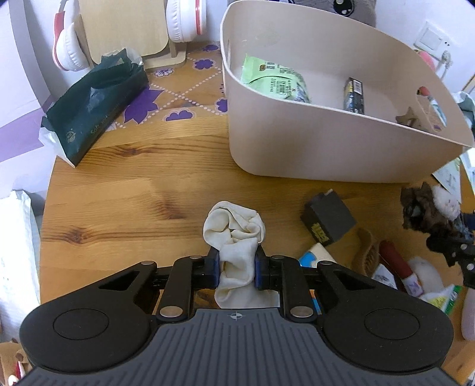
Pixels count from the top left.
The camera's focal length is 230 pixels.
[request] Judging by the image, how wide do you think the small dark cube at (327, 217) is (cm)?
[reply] About 4.2 centimetres.
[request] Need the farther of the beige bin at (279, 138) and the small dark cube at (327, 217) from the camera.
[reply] The small dark cube.
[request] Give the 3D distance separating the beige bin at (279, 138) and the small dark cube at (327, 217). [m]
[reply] About 0.083 metres.
